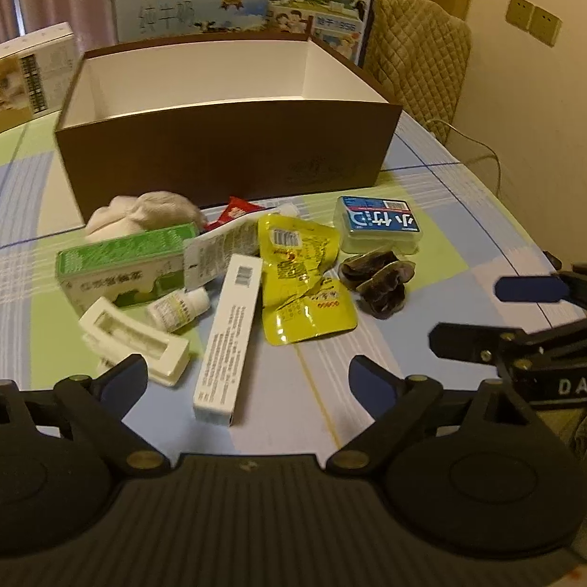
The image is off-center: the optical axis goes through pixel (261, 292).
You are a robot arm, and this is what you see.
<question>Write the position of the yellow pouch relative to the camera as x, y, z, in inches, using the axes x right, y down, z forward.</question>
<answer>(1.8, 0.9, 11.1)</answer>
